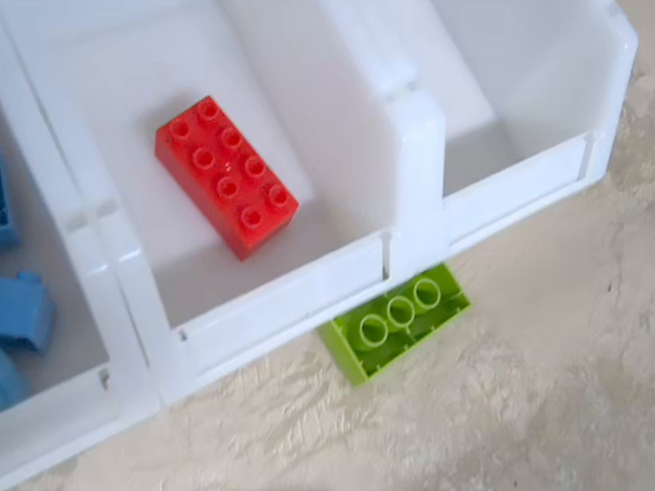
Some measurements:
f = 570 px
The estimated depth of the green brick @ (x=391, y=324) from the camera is 10 inches.
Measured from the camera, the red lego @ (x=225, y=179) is 10 inches away.
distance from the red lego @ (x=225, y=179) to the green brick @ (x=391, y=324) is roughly 4 inches
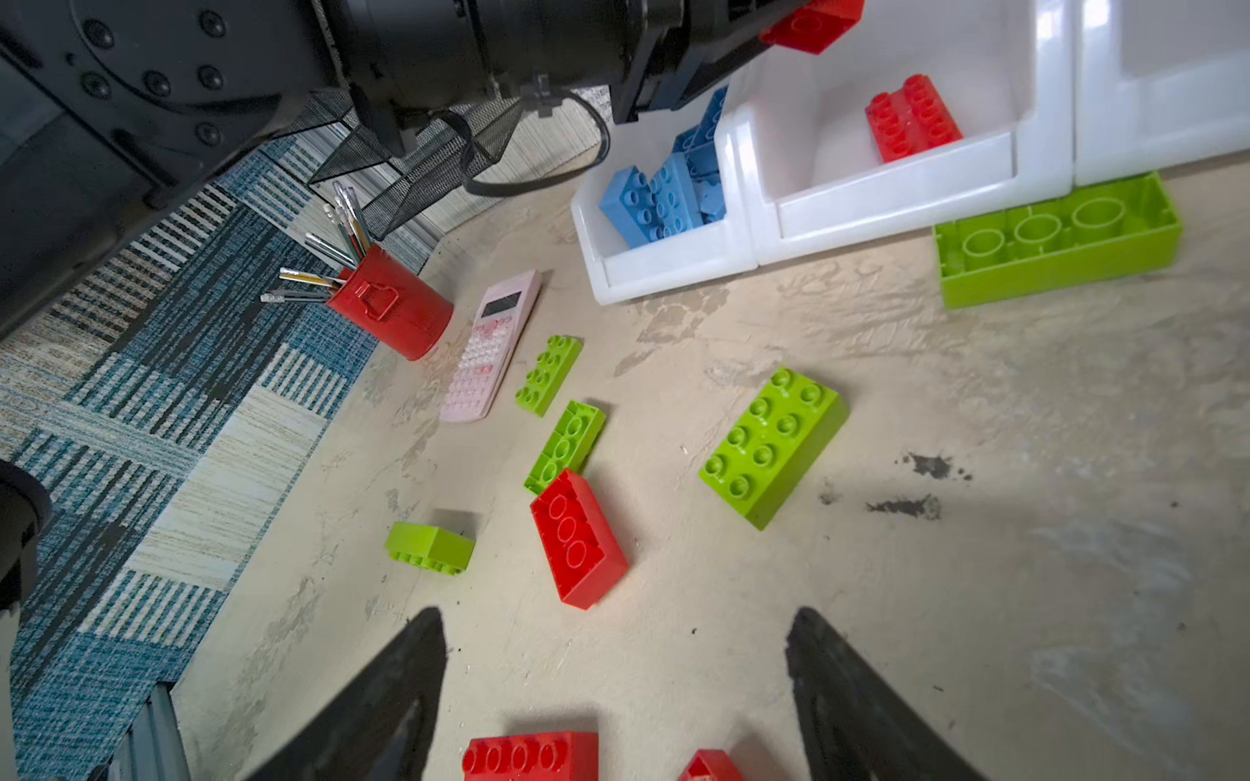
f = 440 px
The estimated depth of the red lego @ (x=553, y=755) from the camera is 7 inches.
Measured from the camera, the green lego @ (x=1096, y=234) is 6 inches away.
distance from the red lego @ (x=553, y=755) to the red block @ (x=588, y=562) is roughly 3 inches
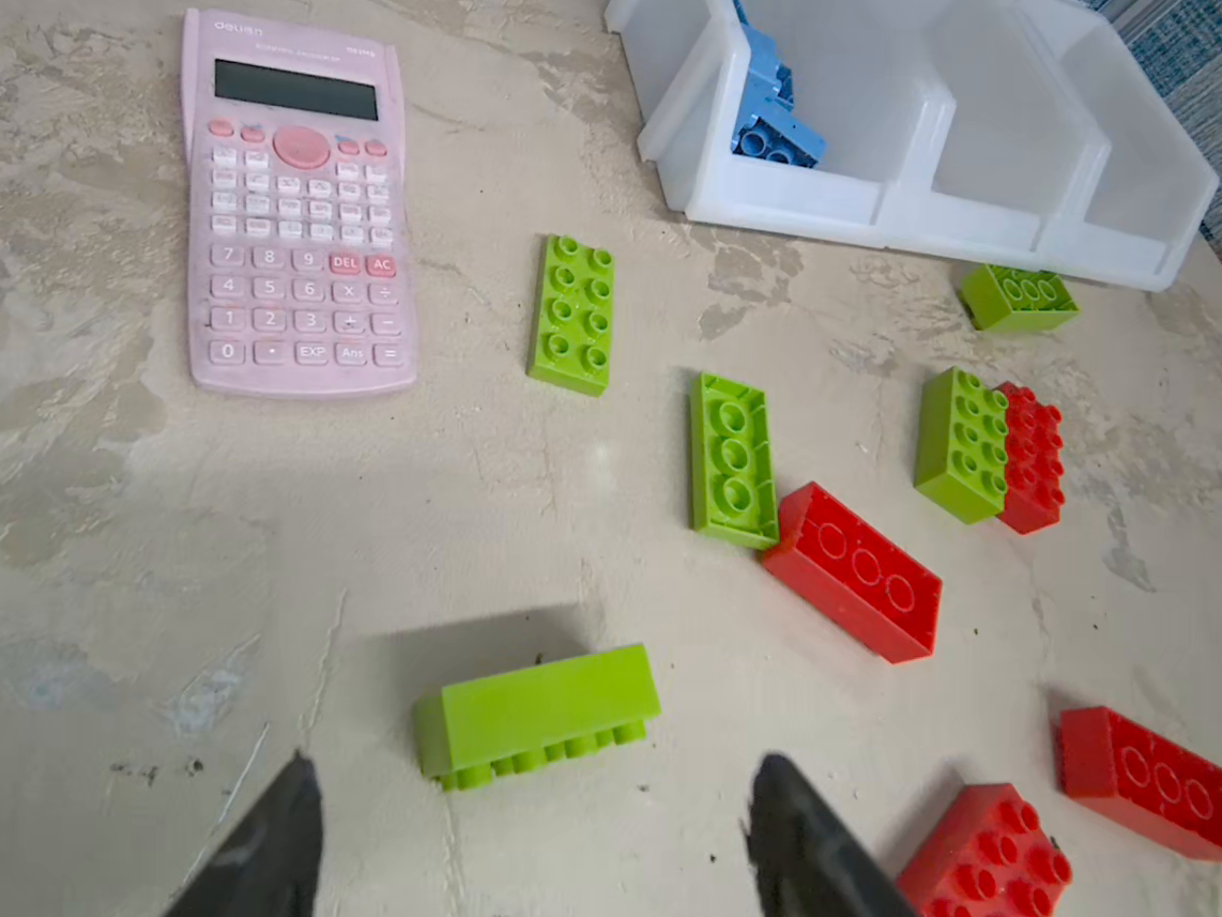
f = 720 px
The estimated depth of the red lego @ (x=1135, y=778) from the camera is 11 inches.
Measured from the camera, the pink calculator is 11 inches away.
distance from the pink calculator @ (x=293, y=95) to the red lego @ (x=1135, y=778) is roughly 16 inches
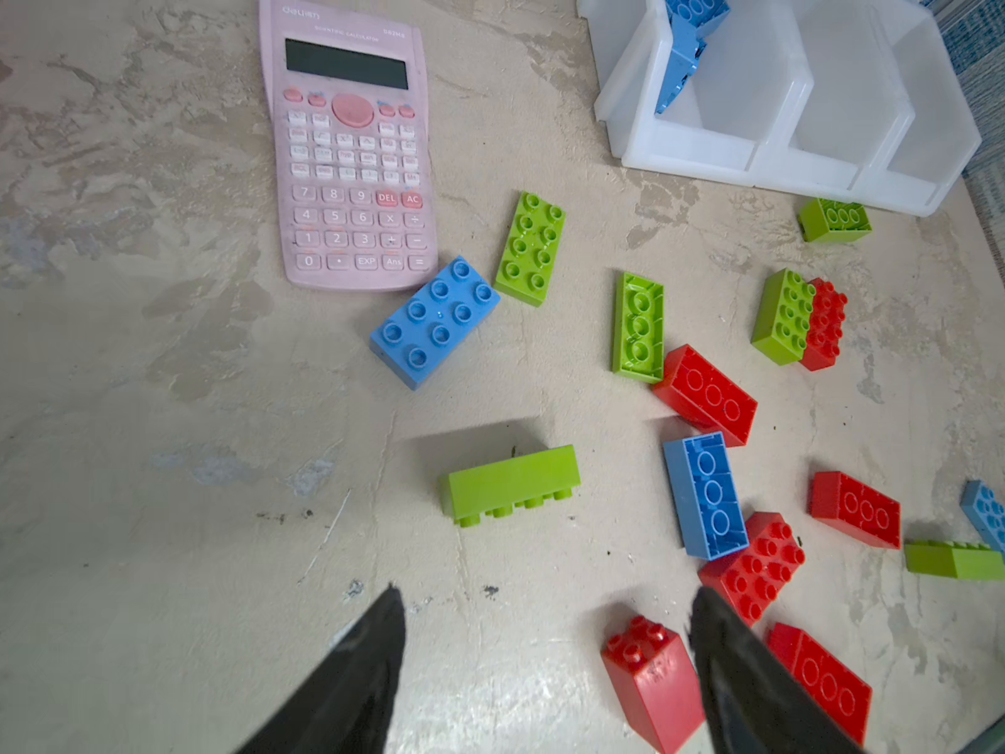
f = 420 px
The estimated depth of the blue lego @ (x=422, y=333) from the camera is 8 inches.
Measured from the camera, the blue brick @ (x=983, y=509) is 14 inches away.
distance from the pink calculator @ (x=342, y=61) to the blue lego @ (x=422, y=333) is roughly 6 inches
